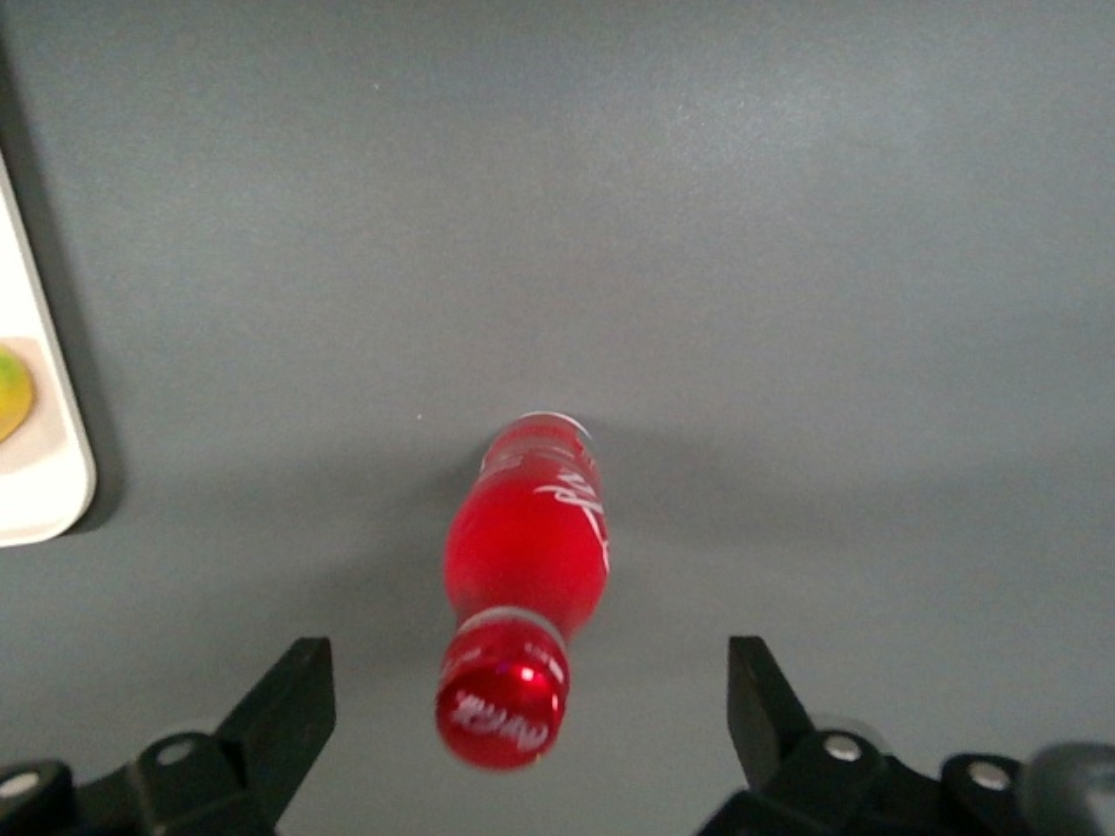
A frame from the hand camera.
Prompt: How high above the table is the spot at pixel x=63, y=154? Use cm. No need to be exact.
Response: It's 0 cm up.

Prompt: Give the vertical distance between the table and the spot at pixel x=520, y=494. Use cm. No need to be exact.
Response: Its height is 11 cm.

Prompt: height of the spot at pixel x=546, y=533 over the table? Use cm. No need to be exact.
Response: Its height is 12 cm.

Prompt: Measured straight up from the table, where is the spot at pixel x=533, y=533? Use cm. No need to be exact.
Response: It's 12 cm up.

